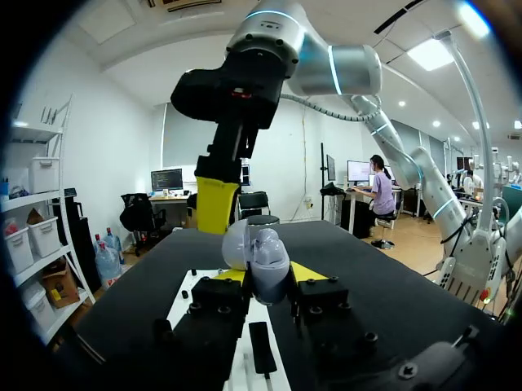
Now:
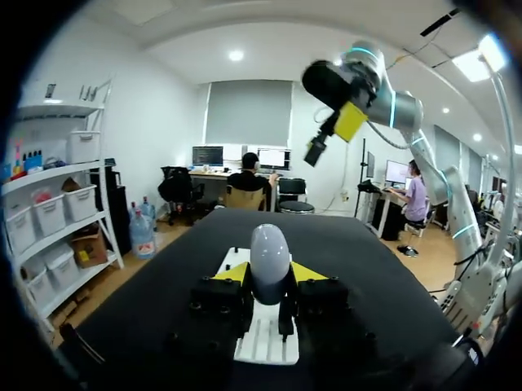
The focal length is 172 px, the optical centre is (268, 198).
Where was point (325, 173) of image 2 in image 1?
[286, 183]
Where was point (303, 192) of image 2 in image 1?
[265, 205]
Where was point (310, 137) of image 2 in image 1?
[266, 147]
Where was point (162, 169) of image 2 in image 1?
[122, 197]
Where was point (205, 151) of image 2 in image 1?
[163, 175]
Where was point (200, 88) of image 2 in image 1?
[156, 110]
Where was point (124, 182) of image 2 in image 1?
[86, 214]
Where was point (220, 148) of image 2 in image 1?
[179, 171]
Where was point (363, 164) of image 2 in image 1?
[323, 169]
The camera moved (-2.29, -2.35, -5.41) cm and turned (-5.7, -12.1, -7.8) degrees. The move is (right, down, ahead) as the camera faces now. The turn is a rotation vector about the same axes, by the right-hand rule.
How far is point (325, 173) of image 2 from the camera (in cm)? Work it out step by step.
In image 1: (286, 183)
Lens distortion: small
Without the rotation = (286, 183) rotated by (5.7, 12.1, 7.8) degrees = (328, 170)
Shift in x = 328 − 325 = 3 px, too small to triangulate
Estimated depth ≈ 282.7 cm
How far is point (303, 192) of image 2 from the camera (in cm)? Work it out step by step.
In image 1: (265, 205)
Lens distortion: small
Without the rotation = (265, 205) rotated by (5.7, 12.1, 7.8) degrees = (302, 190)
Shift in y = 190 − 192 = -2 px, too small to triangulate
Estimated depth ≈ 176.9 cm
